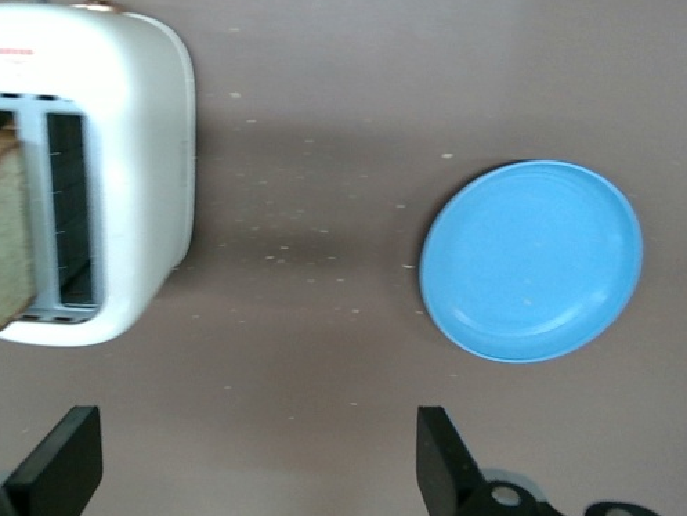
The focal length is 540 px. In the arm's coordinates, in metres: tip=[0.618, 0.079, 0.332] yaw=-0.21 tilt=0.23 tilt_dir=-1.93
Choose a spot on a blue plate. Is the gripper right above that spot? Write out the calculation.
Blue plate: pixel (534, 251)
Going straight down, the gripper lands at: (296, 165)
Error right in the image ≈ 0.224 m
Error up in the image ≈ -0.083 m
Image right, in the arm's axes = (cos(yaw), sin(yaw)) = (cos(-0.21), sin(-0.21)) = (0.978, -0.208)
Image up, in the arm's axes = (-sin(yaw), cos(yaw)) = (0.208, 0.978)
Move = error right × image right + error up × image up = 0.224 × (0.978, -0.208) + (-0.083) × (0.208, 0.978) = (0.202, -0.128) m
New position = tip + move = (0.618, 0.079) + (0.202, -0.128) = (0.820, -0.049) m
Distance to move = √(0.202² + (-0.128)²) = 0.239 m
Lined up (within 0.02 m)? 0.239 ≥ 0.02, so no
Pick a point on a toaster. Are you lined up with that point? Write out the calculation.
Toaster: pixel (91, 80)
Going straight down, the gripper lands at: (296, 165)
Error right in the image ≈ -0.112 m
Error up in the image ≈ 0.090 m
Image right, in the arm's axes = (cos(yaw), sin(yaw)) = (cos(-0.21), sin(-0.21)) = (0.978, -0.208)
Image up, in the arm's axes = (-sin(yaw), cos(yaw)) = (0.208, 0.978)
Move = error right × image right + error up × image up = -0.112 × (0.978, -0.208) + 0.090 × (0.208, 0.978) = (-0.091, 0.111) m
New position = tip + move = (0.618, 0.079) + (-0.091, 0.111) = (0.527, 0.190) m
Distance to move = √((-0.091)² + 0.111²) = 0.144 m
Lined up (within 0.02 m)? 0.144 ≥ 0.02, so no
